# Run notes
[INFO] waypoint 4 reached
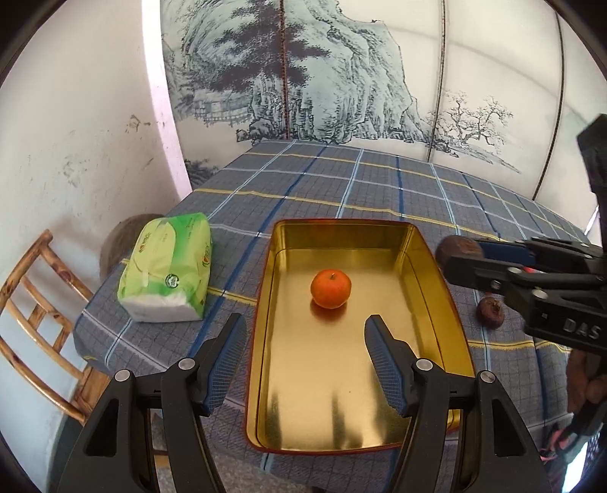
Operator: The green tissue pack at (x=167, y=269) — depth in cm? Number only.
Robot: 21.3
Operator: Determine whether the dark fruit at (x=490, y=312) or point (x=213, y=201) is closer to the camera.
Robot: dark fruit at (x=490, y=312)
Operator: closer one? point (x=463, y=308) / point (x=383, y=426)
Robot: point (x=383, y=426)
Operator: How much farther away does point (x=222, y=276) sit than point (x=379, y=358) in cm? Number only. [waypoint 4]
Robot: 18.4
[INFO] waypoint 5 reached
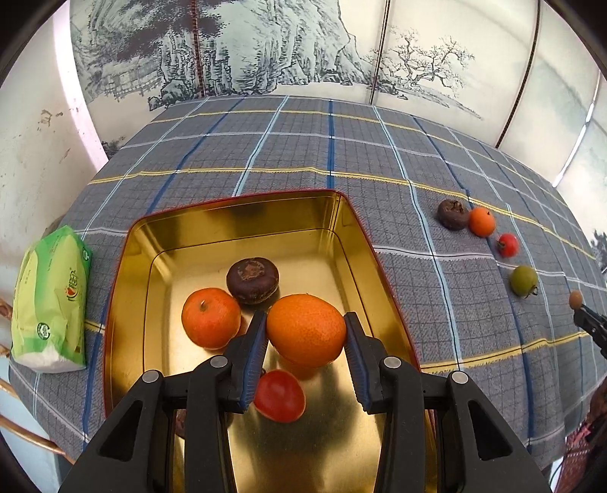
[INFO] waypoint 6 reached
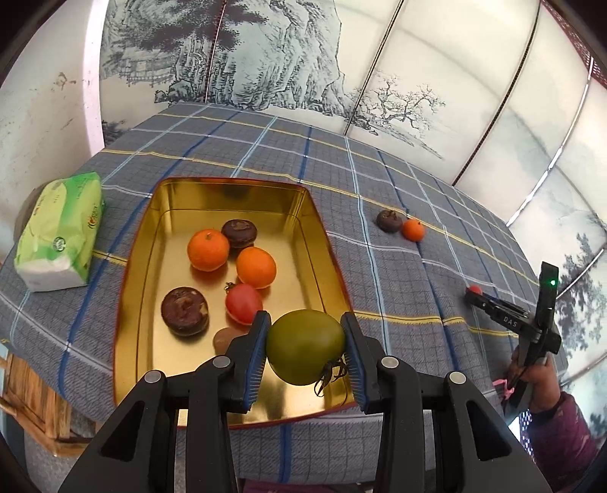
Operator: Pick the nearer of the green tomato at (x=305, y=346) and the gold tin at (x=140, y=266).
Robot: green tomato
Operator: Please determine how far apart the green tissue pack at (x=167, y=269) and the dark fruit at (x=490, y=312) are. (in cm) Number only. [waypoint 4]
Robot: 36.1
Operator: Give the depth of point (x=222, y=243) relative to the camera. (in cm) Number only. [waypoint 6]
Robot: 20.7
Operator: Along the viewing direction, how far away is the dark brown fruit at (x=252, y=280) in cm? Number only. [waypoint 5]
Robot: 15.7
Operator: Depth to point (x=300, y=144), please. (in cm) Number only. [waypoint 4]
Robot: 63.8
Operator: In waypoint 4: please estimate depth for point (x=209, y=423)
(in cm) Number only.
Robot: 15.2
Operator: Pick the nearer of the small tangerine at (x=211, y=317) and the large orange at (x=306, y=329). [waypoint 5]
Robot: large orange
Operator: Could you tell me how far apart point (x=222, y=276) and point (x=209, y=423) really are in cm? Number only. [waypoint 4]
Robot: 17.3
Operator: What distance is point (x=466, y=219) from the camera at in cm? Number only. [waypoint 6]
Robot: 52.4
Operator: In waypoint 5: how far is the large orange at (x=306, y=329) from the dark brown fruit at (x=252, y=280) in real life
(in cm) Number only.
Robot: 7.3
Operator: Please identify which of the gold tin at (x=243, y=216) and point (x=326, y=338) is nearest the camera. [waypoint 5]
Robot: point (x=326, y=338)
